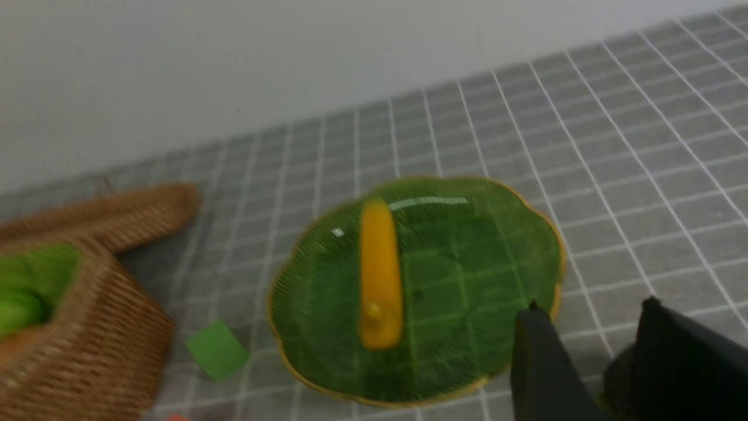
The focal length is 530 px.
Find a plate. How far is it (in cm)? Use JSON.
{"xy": [467, 264], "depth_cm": 48.3}
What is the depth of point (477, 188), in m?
0.50
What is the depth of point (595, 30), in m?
0.69
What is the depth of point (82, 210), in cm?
65.1
